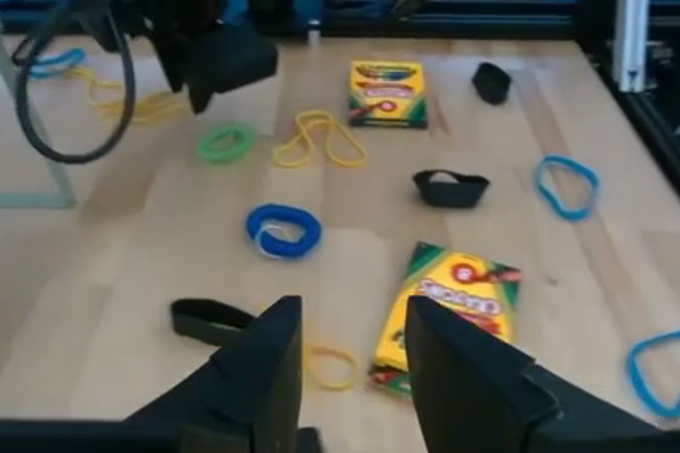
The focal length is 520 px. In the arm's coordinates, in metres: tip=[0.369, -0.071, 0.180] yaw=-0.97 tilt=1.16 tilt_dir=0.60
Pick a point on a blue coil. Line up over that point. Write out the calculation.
Blue coil: pixel (286, 232)
Where the gripper would land: below the picture
Error right in the picture: about -0.025 m
Error up in the picture: about 0.211 m
Picture right, in the arm's axes = (cos(yaw), sin(yaw)) = (cos(-0.97), sin(-0.97)) = (0.565, -0.825)
Picture up, in the arm's axes = (-sin(yaw), cos(yaw)) = (0.825, 0.565)
Move = error right * picture right + error up * picture up = -0.025 * (0.565, -0.825) + 0.211 * (0.825, 0.565) = (0.160, 0.140) m
Target = tip + move = (0.369, -0.071) + (0.160, 0.140) = (0.529, 0.069) m
Length of the move = sqrt(0.160^2 + 0.140^2) = 0.213 m
Lined up before the move (within 0.02 m)? 0.213 >= 0.02, so no
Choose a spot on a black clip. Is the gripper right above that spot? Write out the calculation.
Black clip: pixel (447, 185)
Where the gripper would land: below the picture
Error right in the picture: about 0.097 m
Error up in the picture: about 0.240 m
Picture right, in the arm's axes = (cos(yaw), sin(yaw)) = (cos(-0.97), sin(-0.97)) = (0.565, -0.825)
Picture up, in the arm's axes = (-sin(yaw), cos(yaw)) = (0.825, 0.565)
Move = error right * picture right + error up * picture up = 0.097 * (0.565, -0.825) + 0.240 * (0.825, 0.565) = (0.253, 0.056) m
Target = tip + move = (0.369, -0.071) + (0.253, 0.056) = (0.622, -0.015) m
Length of the move = sqrt(0.253^2 + 0.056^2) = 0.259 m
Lined up (within 0.02 m)? 0.259 >= 0.02, so no
